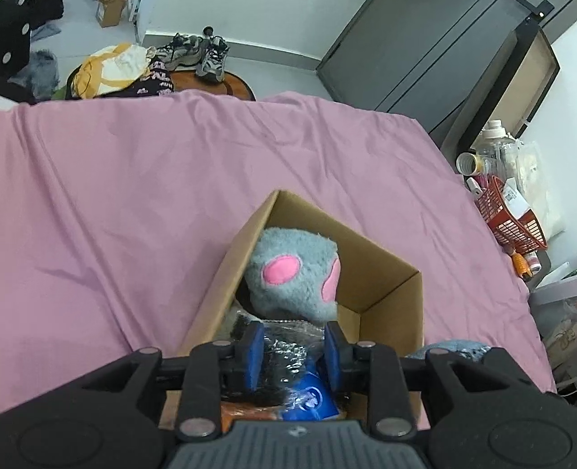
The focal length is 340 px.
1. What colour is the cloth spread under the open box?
The cloth is pink.
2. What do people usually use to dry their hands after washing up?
A towel.
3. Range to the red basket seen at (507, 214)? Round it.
Roughly 58 cm
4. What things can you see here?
I can see an open cardboard box holding a plush toy and plastic packets, a cloth-covered surface, a basket with items in it, a pair of shoes and a black gripper.
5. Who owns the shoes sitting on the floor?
The photo can't tell.
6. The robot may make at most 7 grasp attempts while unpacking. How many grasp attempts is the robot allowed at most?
It is allowed at most 7 grasp attempts.
